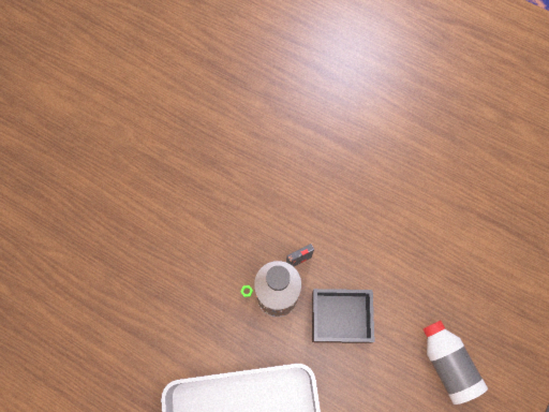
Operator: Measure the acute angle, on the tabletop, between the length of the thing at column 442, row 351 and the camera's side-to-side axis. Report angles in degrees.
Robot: 65
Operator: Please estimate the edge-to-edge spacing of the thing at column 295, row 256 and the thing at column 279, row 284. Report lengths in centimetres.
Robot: 1.5
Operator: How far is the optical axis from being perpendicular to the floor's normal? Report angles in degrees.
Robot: 73
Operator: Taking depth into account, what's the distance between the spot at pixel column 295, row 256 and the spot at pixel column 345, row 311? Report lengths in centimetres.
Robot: 12.2
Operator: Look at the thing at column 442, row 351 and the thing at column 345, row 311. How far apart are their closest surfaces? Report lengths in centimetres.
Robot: 7.5
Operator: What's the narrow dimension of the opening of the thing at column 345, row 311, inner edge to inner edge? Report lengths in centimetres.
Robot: 6.5
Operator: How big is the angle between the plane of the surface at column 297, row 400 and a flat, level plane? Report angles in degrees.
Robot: 0
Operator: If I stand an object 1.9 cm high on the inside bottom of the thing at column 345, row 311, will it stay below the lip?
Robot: Yes.
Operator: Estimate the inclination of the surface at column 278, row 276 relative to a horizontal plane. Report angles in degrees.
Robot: 0
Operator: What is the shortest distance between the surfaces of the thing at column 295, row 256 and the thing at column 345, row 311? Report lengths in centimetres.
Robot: 4.9
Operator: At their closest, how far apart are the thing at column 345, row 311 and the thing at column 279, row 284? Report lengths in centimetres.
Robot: 2.2
